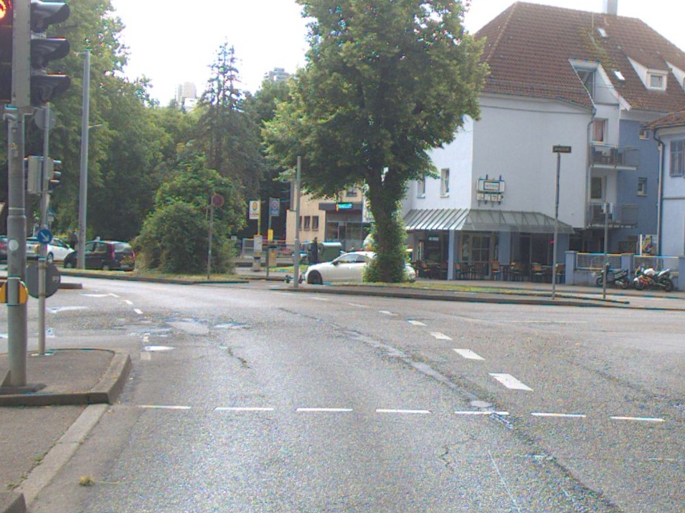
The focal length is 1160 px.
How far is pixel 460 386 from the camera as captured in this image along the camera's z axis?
12.2 metres

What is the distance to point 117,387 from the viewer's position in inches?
428

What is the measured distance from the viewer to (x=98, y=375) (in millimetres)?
11804

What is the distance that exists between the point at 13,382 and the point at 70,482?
3790 mm

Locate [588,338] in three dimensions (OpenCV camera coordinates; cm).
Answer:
(416, 133, 1933)

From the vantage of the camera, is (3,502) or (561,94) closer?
(3,502)

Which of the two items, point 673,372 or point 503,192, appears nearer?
point 673,372

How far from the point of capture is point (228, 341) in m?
17.3

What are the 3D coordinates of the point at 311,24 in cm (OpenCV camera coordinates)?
(-93, -677, 3565)

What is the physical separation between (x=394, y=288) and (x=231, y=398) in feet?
81.6

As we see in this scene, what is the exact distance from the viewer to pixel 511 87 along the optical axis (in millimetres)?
56750

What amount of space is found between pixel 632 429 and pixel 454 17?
26.4m

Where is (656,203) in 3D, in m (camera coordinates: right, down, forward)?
(16.71, -2.65, 60.43)

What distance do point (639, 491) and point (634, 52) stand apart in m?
58.9

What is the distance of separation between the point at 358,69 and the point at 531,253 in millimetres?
28701

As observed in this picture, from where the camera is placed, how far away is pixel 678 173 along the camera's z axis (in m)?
52.6

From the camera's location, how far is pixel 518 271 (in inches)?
2266

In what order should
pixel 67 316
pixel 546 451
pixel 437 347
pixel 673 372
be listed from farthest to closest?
pixel 67 316, pixel 437 347, pixel 673 372, pixel 546 451

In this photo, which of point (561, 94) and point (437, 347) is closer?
point (437, 347)

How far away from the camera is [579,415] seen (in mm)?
10166

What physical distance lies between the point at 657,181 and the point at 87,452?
5574 cm

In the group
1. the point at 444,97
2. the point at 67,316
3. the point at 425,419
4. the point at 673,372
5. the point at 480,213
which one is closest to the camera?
the point at 425,419

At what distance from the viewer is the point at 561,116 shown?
57.4m
